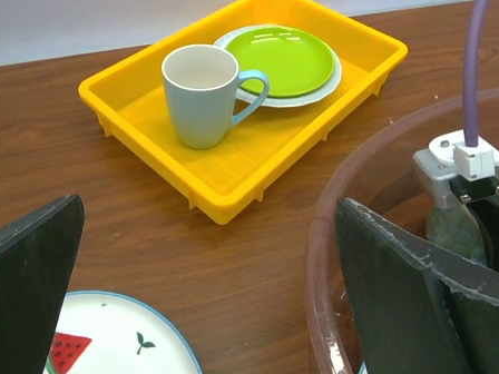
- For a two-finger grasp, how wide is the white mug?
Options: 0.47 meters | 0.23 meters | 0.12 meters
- 0.12 meters
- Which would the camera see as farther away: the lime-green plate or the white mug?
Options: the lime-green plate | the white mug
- the lime-green plate
